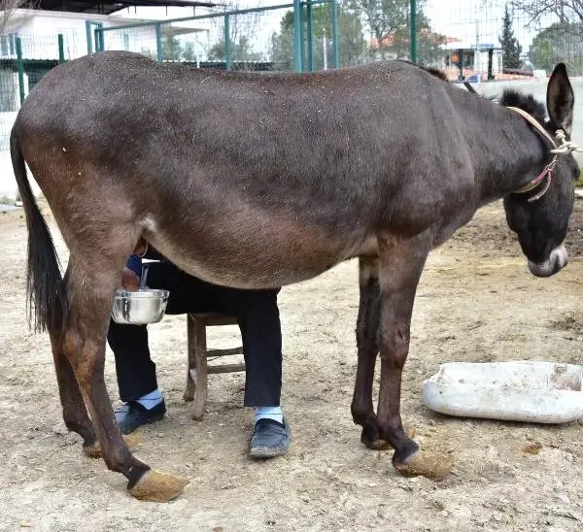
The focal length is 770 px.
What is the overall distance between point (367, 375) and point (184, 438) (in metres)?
0.98

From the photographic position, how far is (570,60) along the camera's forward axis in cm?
1020

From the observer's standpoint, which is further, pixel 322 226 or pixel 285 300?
pixel 285 300

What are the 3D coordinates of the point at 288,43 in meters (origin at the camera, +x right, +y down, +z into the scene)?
(-0.05, -3.30, 11.45)

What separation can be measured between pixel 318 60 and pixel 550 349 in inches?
281

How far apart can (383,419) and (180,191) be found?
1407 millimetres

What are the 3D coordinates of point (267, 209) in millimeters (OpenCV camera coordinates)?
(-98, -233, 3174)

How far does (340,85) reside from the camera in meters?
3.36

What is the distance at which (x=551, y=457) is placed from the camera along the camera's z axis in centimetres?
358

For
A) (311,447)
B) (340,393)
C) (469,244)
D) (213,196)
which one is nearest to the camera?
(213,196)

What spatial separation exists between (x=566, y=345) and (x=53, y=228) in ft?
23.6

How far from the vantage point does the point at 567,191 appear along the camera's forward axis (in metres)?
3.98

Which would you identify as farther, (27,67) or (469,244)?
(27,67)

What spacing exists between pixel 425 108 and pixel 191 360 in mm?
1960

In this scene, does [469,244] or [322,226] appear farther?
[469,244]

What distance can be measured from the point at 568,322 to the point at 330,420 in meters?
2.31

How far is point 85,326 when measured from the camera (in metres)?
3.19

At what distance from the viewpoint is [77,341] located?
3.22 m

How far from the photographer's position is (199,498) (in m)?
3.26

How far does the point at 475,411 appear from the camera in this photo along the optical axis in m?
3.96

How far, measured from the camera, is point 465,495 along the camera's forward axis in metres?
3.23

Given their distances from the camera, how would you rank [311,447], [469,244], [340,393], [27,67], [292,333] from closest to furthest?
[311,447] < [340,393] < [292,333] < [469,244] < [27,67]

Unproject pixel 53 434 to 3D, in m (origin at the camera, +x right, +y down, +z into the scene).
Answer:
(-1.23, 0.87, 4.00)
